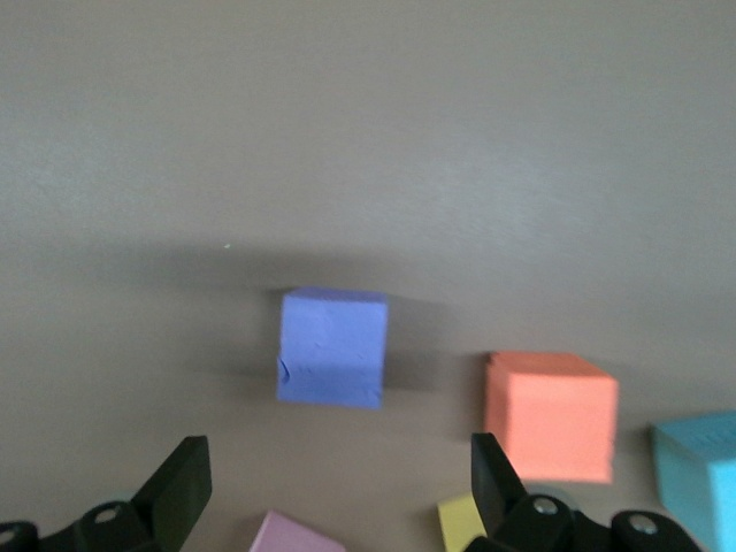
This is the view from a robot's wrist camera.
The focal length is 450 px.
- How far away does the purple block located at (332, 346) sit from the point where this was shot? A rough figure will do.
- 25 cm.
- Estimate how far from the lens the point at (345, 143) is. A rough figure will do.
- 30 cm.
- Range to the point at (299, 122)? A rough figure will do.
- 30 cm.
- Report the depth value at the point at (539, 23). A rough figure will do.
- 28 cm.
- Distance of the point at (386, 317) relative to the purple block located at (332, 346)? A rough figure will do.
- 7 cm.
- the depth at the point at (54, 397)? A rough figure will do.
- 32 cm.
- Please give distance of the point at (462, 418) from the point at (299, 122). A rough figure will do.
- 23 cm.
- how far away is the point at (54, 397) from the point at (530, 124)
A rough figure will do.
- 39 cm.
